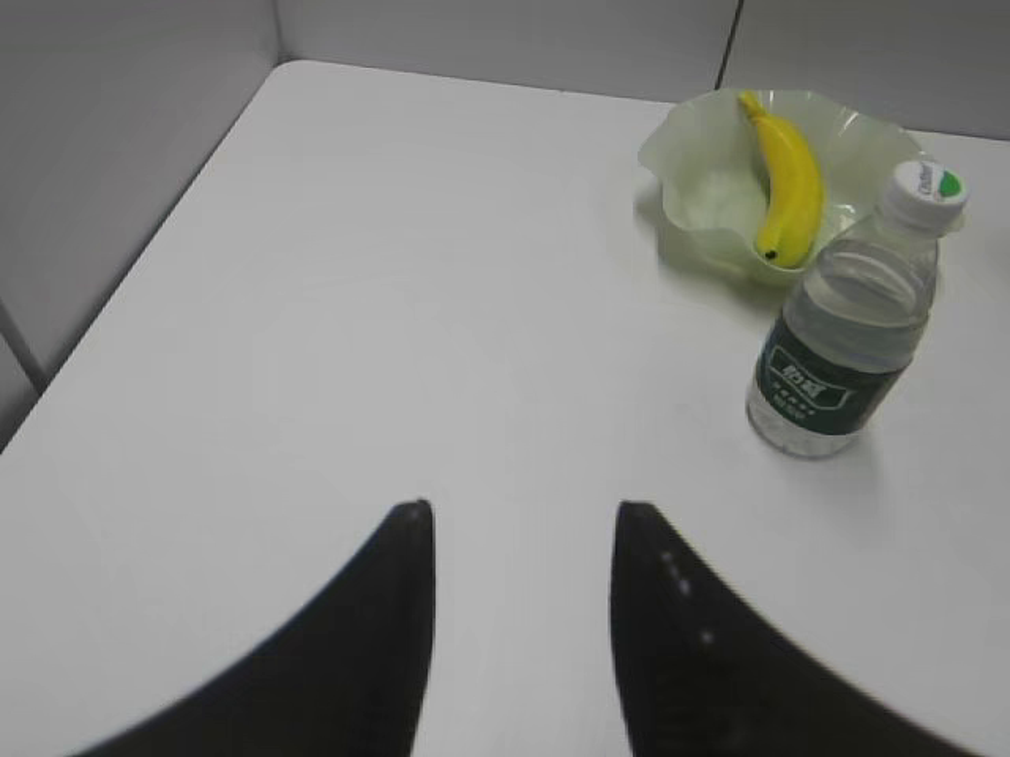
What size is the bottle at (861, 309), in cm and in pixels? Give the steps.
True size ~ 16.7 cm
Edges: (772, 444), (952, 174)
Apparent size = sqrt((952 - 772)**2 + (444 - 174)**2) = 324 px
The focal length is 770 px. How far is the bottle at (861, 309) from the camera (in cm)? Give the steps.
Distance = focal length * true size / apparent size = 770 * 16.7 / 324 = 39.7 cm
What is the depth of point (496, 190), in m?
0.592
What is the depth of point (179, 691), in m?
0.333
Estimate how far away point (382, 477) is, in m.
0.411
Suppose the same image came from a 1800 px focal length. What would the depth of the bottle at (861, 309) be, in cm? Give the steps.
Distance = focal length * true size / apparent size = 1800 * 16.7 / 324 = 92.8 cm
